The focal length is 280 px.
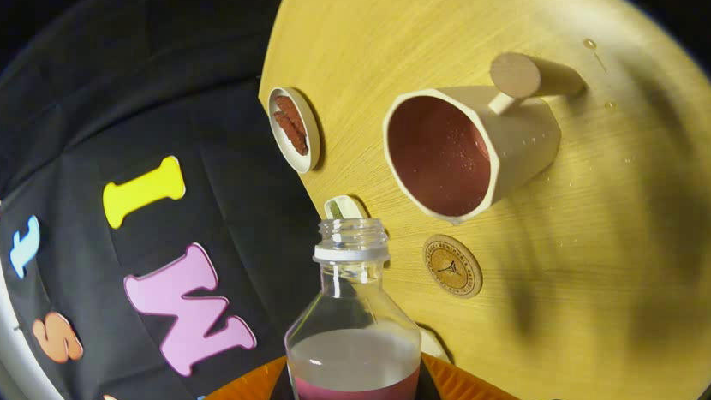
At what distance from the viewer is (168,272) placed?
0.607 meters

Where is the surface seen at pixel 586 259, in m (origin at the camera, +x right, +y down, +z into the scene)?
(0.187, 0.044, 0.166)

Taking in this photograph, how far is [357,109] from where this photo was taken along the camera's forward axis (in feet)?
1.315

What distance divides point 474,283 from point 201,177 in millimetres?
766

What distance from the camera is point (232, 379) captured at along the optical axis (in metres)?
0.533

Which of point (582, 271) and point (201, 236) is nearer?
point (582, 271)

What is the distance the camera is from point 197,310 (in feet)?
1.931

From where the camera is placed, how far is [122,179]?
2.195 feet

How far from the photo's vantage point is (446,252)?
0.318 meters

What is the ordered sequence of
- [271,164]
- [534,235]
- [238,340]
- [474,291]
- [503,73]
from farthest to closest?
1. [271,164]
2. [238,340]
3. [474,291]
4. [534,235]
5. [503,73]

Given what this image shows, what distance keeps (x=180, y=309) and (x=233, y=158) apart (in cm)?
52.0

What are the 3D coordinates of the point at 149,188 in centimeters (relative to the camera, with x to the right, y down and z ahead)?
(-61.7, -7.3, 68.5)

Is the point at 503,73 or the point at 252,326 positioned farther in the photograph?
the point at 252,326

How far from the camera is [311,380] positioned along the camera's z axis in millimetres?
88

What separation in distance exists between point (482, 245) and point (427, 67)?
22.1 cm

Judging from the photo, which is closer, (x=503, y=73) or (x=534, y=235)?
(x=503, y=73)

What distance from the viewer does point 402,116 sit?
15.5 centimetres

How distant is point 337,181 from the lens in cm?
53.3

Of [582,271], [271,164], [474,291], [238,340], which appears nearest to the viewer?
[582,271]

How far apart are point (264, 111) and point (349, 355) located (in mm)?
959

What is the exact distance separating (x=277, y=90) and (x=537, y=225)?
56.3 cm

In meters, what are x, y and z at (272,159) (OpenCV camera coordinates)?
(-0.248, -0.146, 0.822)

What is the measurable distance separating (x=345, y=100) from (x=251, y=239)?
0.487 metres
